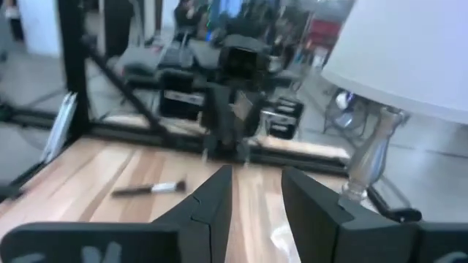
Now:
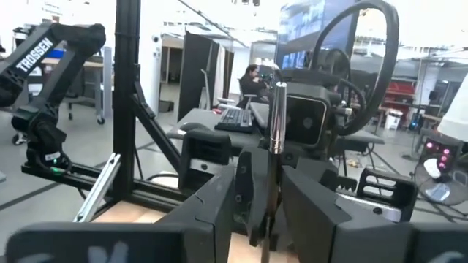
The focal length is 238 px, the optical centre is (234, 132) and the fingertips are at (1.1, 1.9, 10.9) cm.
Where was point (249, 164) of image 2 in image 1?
[211, 96]
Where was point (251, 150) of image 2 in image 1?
[213, 87]
